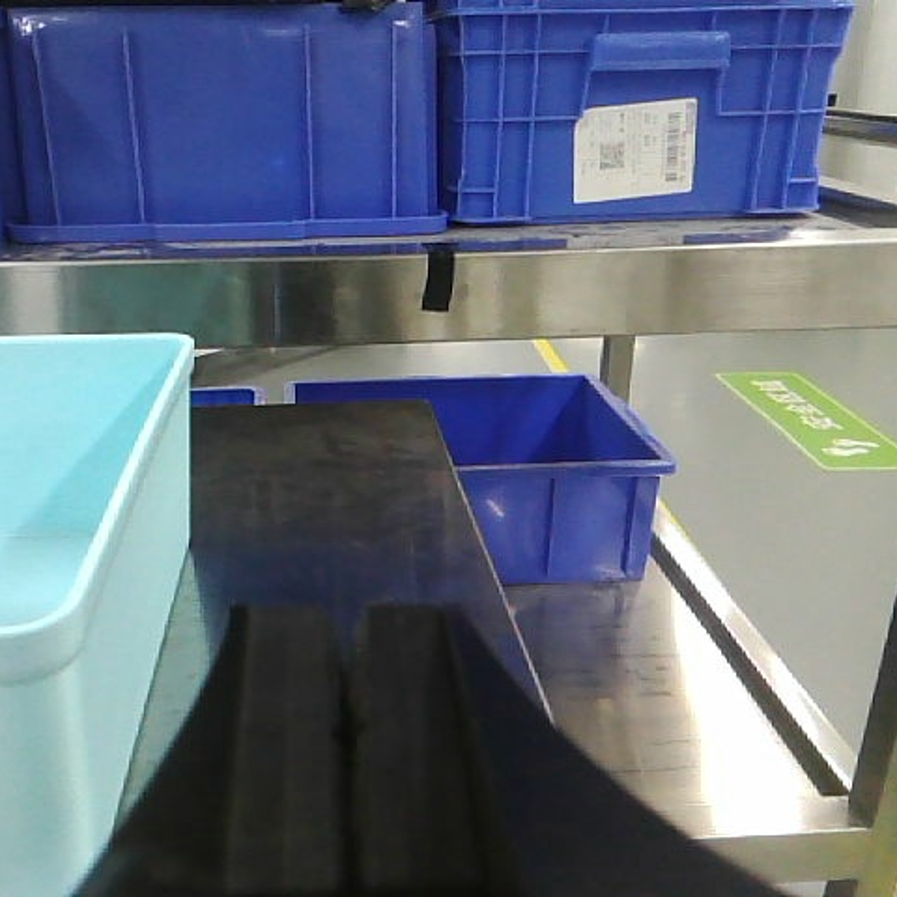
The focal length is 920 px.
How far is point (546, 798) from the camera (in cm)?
7.8
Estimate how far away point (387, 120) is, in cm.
73.2
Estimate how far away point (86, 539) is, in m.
0.455
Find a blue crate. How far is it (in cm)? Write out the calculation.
Pixel: (542, 144)
Endpoints: (441, 112), (823, 112)
Size in the image = 823 - 441 = 382 px
Physical size ≈ 30.6 cm
Depth = focal length × physical size / size in the image = 920 × 30.6 / 382 = 73.7 cm
